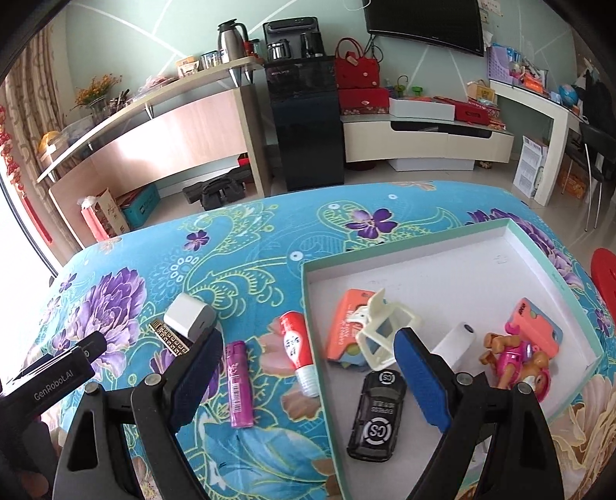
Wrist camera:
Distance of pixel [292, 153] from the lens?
1150 mm
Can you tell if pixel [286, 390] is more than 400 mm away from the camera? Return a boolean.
false
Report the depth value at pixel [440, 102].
1071 mm
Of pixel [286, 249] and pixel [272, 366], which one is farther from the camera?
pixel [286, 249]
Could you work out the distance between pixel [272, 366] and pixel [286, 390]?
26 mm
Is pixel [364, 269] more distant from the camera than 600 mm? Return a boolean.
false
